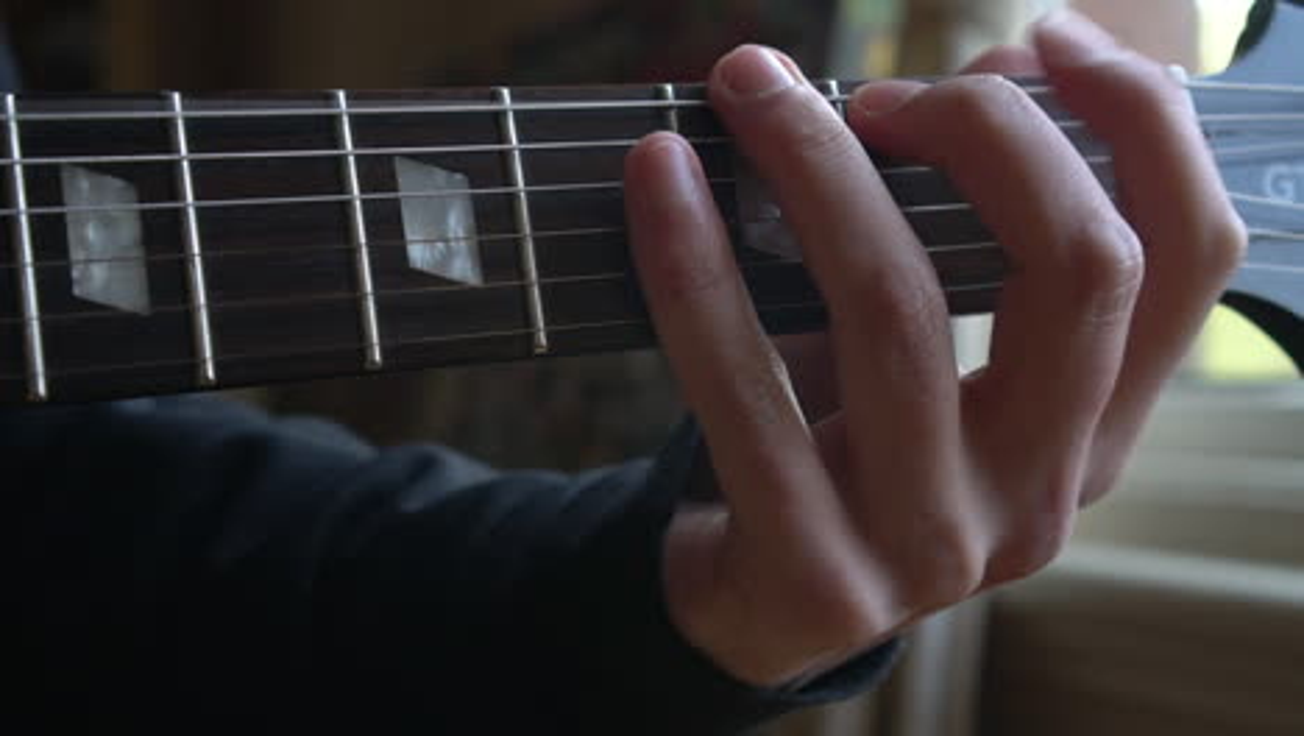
Prompt: What is the true length of the fret wire @ (193,249), not its size in pixels? A rough figure will do. Spell it out.
Response: five centimetres

